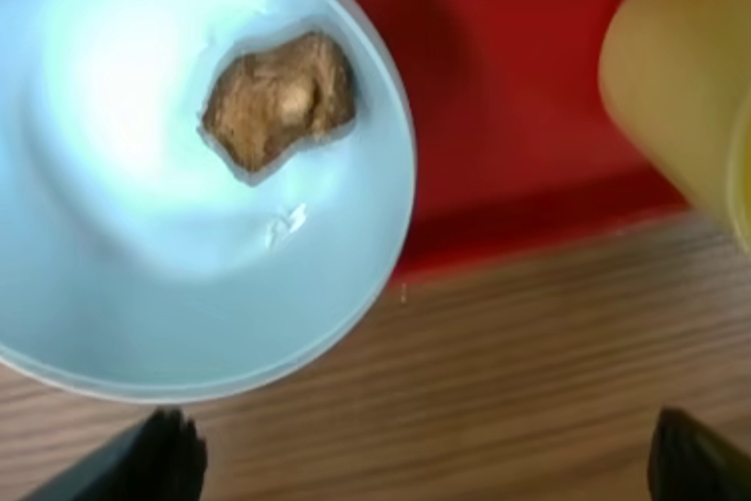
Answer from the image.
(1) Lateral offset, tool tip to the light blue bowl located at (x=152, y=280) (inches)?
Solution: Left 3.2 in.
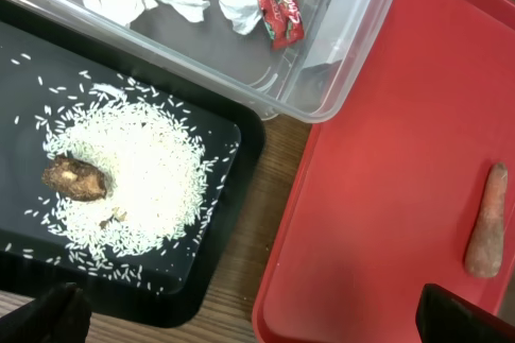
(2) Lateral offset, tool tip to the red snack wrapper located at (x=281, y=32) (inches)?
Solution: Right 0.9 in.
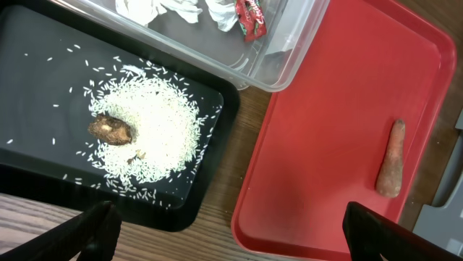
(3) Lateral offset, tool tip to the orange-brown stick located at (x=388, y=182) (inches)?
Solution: Right 9.8 in.
